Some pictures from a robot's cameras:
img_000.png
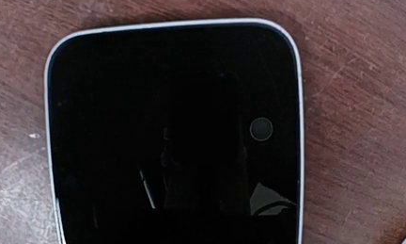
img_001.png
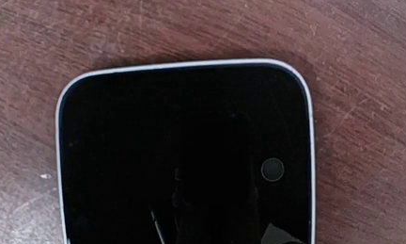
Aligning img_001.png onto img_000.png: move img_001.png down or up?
Up
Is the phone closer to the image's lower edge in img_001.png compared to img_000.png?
Yes
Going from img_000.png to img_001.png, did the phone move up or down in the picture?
Down
